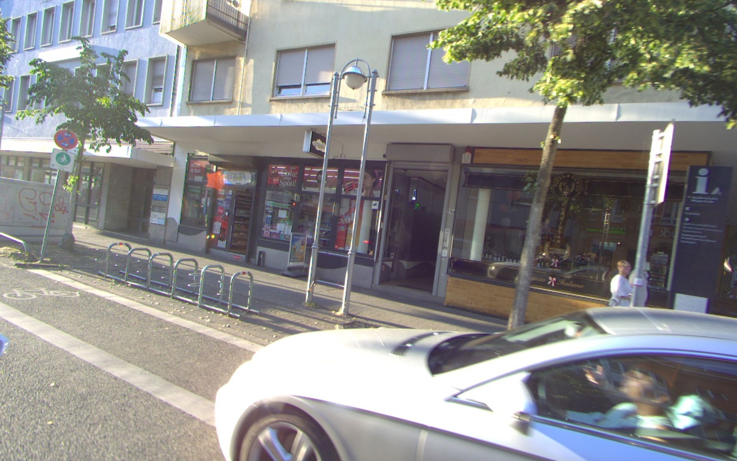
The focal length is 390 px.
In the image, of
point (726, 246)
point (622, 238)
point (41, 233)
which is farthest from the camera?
point (622, 238)

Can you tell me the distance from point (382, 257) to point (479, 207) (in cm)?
292

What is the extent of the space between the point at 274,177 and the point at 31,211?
6618 millimetres

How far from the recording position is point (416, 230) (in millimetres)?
12097

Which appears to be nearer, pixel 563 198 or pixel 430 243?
pixel 563 198

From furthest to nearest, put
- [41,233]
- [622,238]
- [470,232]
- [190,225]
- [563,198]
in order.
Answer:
[622,238] → [190,225] → [41,233] → [470,232] → [563,198]

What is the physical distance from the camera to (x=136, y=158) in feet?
42.7

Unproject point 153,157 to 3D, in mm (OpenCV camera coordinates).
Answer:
(-7378, -2416, 13494)

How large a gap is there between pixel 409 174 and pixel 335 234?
285 cm

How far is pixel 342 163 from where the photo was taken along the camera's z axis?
10744 millimetres

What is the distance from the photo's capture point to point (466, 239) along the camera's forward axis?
1048cm

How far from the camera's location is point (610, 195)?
763 cm

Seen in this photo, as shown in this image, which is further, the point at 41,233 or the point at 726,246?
the point at 41,233

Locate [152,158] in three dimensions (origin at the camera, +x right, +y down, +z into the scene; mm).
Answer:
(-7415, -2375, 13517)

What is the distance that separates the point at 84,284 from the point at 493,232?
11.1 meters

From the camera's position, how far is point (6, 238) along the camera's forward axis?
1044 cm

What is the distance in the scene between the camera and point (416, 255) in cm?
1234

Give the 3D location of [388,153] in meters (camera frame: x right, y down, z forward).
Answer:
(0.50, -1.84, 9.72)

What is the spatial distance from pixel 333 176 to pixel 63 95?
6318 millimetres

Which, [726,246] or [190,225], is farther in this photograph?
[190,225]

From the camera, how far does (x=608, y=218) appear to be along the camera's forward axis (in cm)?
1624

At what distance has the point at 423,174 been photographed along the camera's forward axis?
1123cm

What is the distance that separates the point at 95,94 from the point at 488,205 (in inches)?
381
